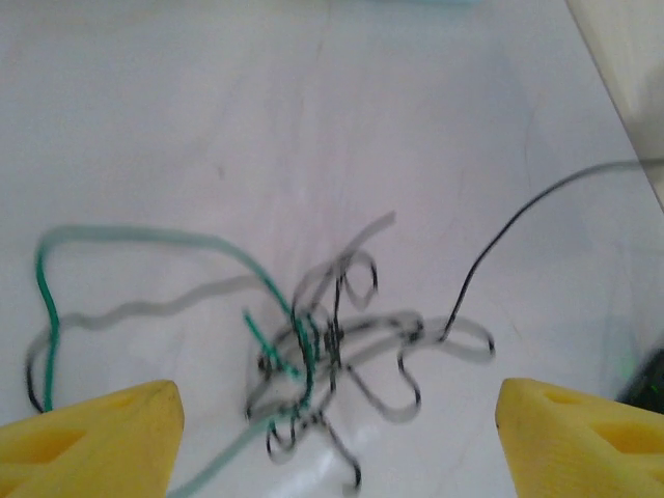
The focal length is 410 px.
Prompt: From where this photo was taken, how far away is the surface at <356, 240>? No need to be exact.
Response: 29 cm.

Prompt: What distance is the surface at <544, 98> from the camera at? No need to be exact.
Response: 49 cm.

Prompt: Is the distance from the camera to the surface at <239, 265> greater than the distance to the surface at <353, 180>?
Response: No.

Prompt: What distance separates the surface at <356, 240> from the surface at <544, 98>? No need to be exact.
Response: 36 cm.

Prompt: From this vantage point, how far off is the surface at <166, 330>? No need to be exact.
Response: 21 cm.

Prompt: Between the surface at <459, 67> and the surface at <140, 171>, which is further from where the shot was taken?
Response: The surface at <459, 67>.

